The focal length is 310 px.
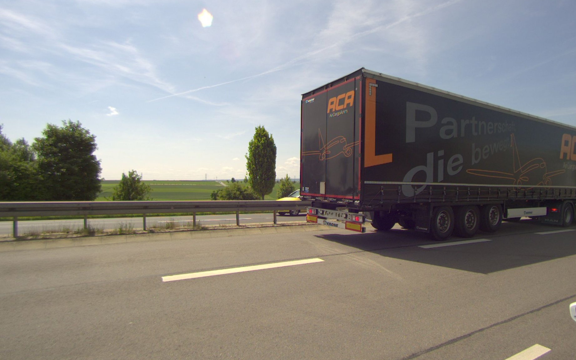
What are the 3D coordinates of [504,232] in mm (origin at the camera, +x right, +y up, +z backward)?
(6881, -1619, -9791)

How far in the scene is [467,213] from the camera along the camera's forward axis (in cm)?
939

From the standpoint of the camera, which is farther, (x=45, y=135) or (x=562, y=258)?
(x=45, y=135)

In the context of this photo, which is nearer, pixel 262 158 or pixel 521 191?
pixel 521 191

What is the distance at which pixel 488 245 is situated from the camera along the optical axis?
7.78 metres

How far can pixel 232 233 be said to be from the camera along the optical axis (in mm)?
8493

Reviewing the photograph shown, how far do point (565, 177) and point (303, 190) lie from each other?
37.6 feet

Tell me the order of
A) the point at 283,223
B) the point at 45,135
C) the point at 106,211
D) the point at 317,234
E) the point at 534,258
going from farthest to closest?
1. the point at 45,135
2. the point at 283,223
3. the point at 317,234
4. the point at 106,211
5. the point at 534,258

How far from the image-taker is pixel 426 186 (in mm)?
7915

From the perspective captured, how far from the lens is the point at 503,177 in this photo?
9967 millimetres

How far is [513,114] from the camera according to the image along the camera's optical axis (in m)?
10.3

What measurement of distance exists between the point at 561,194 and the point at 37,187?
129 feet

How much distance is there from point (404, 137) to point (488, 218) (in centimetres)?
474

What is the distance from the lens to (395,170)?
7.54 meters

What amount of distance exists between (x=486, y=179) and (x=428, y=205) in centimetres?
277

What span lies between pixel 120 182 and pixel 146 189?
2935 millimetres

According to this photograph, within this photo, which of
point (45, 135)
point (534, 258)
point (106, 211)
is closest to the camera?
point (534, 258)

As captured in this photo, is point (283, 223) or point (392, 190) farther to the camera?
point (283, 223)

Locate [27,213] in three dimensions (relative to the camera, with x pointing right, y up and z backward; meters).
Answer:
(-5.75, -0.71, -6.77)

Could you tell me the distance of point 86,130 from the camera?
3540cm

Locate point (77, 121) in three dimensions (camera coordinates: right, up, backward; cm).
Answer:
(-2385, 636, -3479)

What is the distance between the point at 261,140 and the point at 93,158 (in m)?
21.1

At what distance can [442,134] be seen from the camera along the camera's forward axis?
837cm
